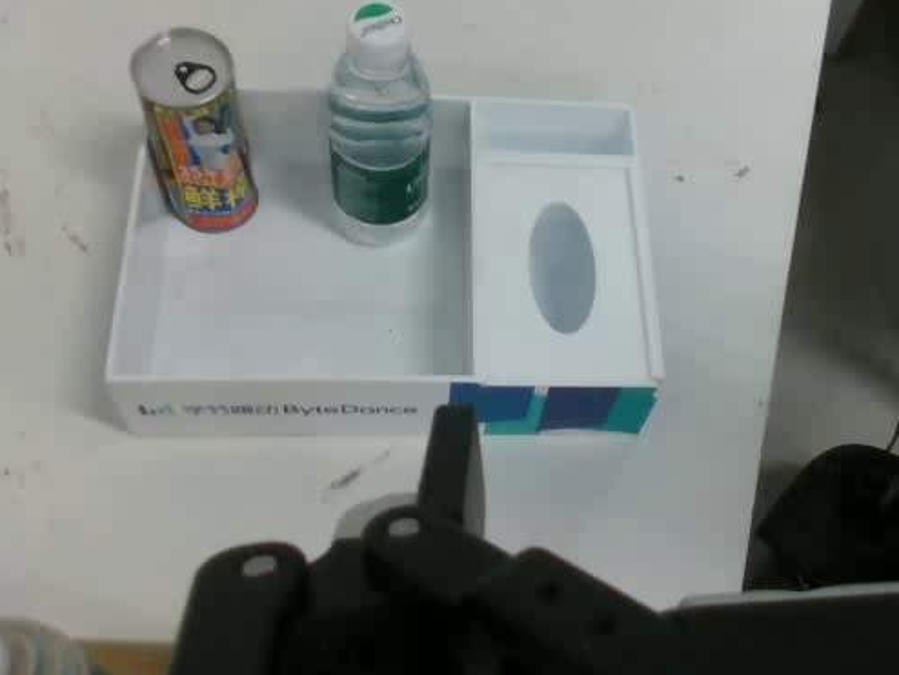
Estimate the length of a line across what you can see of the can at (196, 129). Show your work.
Actual size ≈ 5.1 cm
Endpoints: (147, 139), (240, 121)
Apparent size = √((240 - 147)² + (139 - 121)²) = 95 px
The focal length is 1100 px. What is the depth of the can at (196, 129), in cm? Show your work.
Distance = focal length × actual size / apparent size = 1100 × 5.1 / 95 = 59.1 cm
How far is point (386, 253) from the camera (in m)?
0.687
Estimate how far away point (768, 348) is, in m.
0.699
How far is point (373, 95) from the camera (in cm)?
57.6
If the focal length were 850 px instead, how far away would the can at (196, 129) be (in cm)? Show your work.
Distance = focal length × actual size / apparent size = 850 × 5.1 / 95 = 45.6 cm
